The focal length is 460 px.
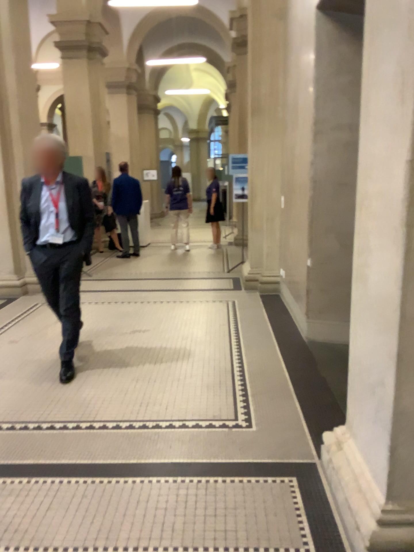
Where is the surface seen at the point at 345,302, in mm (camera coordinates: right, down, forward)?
(1215, 280, 3982)

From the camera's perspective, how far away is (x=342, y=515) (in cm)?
180

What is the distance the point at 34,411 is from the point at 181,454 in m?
1.08

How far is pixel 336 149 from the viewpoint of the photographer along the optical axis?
3.70m

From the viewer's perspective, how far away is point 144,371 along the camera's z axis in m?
3.50

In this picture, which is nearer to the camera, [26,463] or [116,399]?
[26,463]

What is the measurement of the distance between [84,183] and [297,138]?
1791 millimetres

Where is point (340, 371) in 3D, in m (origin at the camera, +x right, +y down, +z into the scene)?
(1.02, 0.76, 3.44)

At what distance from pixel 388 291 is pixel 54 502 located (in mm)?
1730

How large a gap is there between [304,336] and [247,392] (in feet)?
3.86

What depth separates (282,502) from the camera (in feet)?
6.68

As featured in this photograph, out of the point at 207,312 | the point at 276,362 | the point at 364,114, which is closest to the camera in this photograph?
the point at 364,114

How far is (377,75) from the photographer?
5.19 ft

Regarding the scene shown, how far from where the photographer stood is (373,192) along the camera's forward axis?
5.66 ft

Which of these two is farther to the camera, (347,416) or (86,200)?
(86,200)

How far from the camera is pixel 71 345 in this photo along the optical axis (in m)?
3.42

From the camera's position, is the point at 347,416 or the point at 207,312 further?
the point at 207,312

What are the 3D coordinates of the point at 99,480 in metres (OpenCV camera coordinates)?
(-0.52, 1.03, 2.22)

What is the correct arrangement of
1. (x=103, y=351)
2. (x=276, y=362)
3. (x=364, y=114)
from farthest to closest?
(x=103, y=351) > (x=276, y=362) > (x=364, y=114)

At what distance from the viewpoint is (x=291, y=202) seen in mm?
4023

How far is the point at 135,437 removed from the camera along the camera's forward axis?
102 inches

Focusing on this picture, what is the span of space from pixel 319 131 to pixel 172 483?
282 cm

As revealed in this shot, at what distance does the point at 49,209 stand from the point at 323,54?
7.97ft
